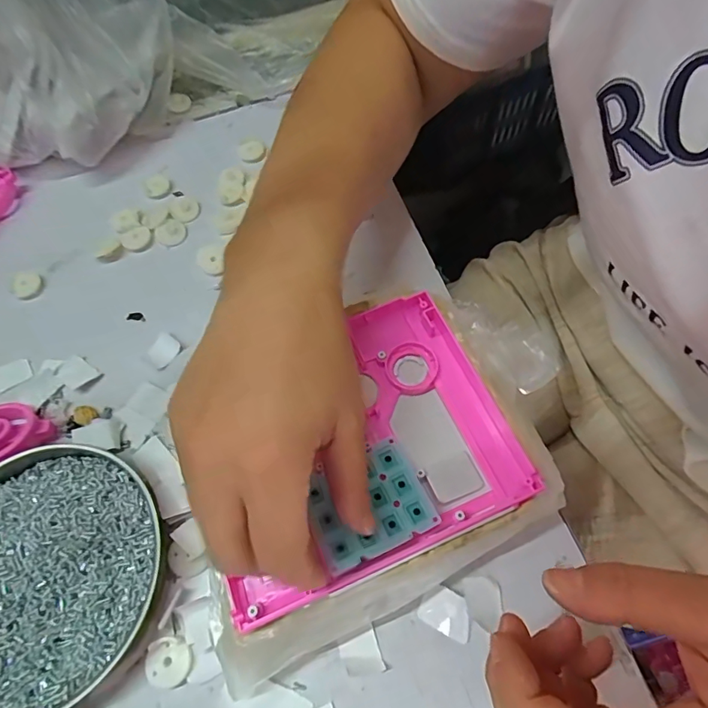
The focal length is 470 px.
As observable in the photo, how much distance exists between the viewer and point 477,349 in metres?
0.280

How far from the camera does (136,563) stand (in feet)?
0.853

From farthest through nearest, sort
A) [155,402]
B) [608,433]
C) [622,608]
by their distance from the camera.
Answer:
[608,433] → [155,402] → [622,608]

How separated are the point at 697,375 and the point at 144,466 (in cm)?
31.6

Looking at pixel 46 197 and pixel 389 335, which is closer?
pixel 389 335

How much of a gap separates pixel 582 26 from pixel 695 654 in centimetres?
25.2

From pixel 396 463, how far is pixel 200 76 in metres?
0.419

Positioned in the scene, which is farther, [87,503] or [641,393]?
[641,393]

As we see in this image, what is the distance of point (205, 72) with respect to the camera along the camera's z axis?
447 mm

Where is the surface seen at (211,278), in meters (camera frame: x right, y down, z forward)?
(-0.109, -0.058, 0.361)

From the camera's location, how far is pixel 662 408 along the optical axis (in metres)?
0.324

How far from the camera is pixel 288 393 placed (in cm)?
17.4

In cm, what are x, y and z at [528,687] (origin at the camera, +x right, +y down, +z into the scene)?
(5.5, 10.6, 14.9)

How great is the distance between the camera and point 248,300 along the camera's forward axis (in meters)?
0.195

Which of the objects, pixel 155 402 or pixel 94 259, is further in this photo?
pixel 94 259

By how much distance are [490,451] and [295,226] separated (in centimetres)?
16.0

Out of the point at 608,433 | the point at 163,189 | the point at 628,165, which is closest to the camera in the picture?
the point at 628,165

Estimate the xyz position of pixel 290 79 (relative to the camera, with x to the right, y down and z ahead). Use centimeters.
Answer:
(-6.2, -26.6, 45.5)

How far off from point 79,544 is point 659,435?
381mm

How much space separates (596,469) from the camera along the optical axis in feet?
1.179

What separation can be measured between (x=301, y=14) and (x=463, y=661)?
578mm

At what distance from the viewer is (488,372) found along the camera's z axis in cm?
27.6

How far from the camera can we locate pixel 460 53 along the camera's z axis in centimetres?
26.7
